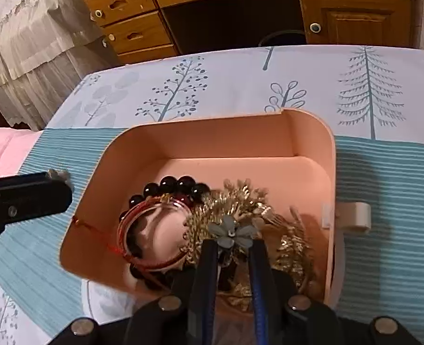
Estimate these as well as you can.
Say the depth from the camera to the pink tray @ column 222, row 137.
Somewhere near 21.2cm.
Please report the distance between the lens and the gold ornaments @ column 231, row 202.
It's about 16.6cm away.
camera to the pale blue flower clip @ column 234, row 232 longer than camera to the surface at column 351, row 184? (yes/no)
no
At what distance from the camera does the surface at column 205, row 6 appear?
102.7cm, roughly.
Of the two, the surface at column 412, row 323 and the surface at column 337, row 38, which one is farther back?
That would be the surface at column 337, row 38.
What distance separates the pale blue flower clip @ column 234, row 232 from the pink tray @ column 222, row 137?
Roughly 9.9cm.
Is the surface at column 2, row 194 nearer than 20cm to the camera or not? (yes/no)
yes
